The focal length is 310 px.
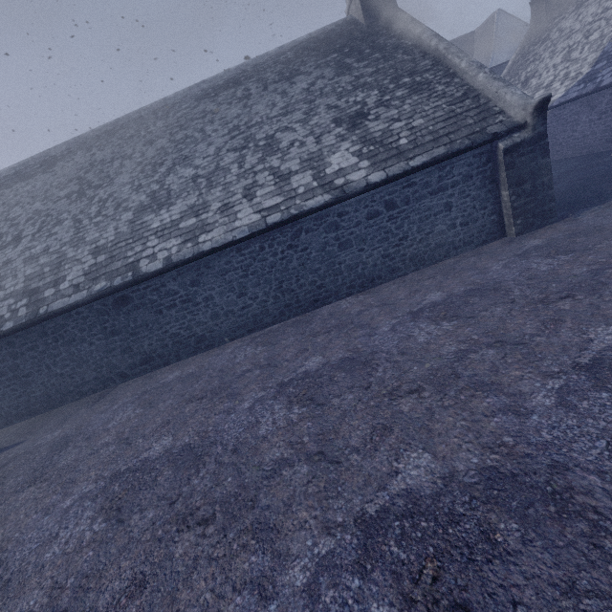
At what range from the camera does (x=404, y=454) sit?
3680 millimetres

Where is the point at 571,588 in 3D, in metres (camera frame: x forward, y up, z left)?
(2.19, -2.02, -1.90)

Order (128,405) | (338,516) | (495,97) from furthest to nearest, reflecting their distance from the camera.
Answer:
1. (495,97)
2. (128,405)
3. (338,516)

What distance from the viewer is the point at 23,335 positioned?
30.4ft

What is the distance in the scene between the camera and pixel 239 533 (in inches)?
139

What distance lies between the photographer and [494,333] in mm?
5172

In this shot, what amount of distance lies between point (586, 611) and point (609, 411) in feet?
6.58

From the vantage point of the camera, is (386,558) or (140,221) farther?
(140,221)

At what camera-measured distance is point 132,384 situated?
31.0ft

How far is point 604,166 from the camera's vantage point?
12.4m

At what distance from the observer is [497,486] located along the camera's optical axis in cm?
298

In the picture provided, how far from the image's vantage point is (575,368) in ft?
12.8

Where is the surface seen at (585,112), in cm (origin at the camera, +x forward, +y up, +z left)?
(1526, 966, -1395)

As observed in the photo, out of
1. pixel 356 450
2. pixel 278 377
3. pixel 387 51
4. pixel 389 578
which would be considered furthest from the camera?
pixel 387 51

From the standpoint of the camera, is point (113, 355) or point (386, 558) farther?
point (113, 355)

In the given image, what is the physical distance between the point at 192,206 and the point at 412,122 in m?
7.09

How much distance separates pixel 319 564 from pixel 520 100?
10958 millimetres

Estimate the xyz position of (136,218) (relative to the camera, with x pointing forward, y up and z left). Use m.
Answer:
(9.93, 2.84, 5.51)

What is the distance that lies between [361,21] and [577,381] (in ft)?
48.4

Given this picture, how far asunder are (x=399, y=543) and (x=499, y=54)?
38.7 metres

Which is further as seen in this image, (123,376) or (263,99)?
(263,99)

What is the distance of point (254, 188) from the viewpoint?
9305 millimetres

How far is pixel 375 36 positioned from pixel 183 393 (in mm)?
13982
